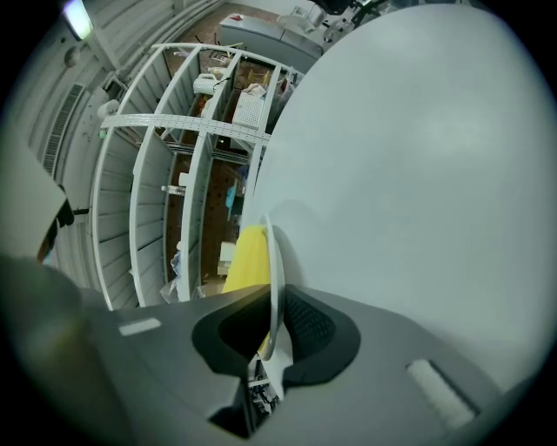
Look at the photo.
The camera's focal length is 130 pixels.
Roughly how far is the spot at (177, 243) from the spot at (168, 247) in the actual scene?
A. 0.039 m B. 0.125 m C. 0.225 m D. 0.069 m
B
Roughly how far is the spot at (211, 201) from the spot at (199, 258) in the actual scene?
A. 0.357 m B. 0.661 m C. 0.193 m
B
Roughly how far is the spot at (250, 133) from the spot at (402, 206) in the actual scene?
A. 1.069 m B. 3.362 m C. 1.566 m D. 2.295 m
A
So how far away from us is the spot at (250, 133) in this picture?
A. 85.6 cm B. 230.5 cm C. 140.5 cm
A
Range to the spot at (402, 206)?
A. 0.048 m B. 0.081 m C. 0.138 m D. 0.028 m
A
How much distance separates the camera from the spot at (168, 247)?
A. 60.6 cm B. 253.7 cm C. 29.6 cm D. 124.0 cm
D
